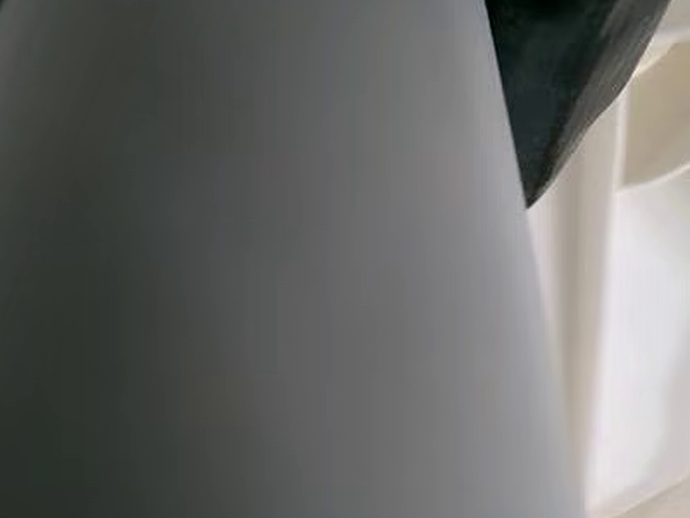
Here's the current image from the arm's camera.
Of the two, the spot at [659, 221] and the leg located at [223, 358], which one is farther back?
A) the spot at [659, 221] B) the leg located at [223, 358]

A) the spot at [659, 221]

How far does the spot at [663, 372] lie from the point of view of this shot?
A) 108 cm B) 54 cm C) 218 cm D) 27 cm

D) 27 cm

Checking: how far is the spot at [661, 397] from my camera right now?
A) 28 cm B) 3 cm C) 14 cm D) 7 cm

A) 28 cm

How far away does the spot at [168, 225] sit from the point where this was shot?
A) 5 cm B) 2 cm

A) 5 cm

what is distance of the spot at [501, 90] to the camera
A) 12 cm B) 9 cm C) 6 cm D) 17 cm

C) 6 cm

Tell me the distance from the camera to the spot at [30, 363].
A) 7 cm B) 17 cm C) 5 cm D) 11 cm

C) 5 cm

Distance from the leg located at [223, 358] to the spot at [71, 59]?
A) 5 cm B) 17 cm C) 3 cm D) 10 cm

C) 3 cm

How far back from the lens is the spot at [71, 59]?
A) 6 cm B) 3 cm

A) 6 cm

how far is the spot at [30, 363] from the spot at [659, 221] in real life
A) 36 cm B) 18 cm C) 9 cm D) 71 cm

B) 18 cm

